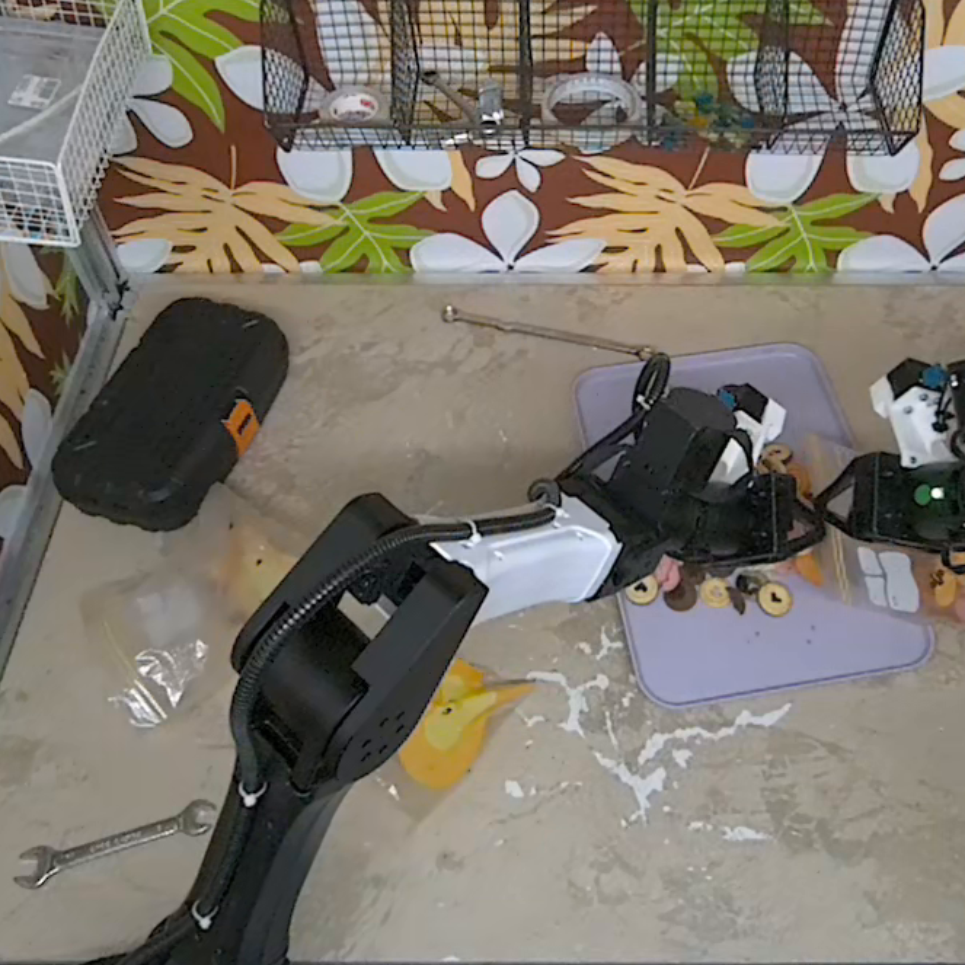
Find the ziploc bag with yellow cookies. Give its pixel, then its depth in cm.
(137, 619), 93.5 cm
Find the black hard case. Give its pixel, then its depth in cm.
(184, 402), 103.8 cm
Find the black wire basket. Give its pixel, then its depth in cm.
(744, 34), 98.8 cm
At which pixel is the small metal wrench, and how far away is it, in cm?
(51, 858), 82.7 cm
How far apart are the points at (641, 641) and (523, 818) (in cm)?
18.2
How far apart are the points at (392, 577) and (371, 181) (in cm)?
67.1
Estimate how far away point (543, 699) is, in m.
0.917
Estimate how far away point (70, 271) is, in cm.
120.8
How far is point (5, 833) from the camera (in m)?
0.852
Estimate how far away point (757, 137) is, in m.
0.967
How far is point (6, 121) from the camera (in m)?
0.849
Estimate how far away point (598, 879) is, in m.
0.829
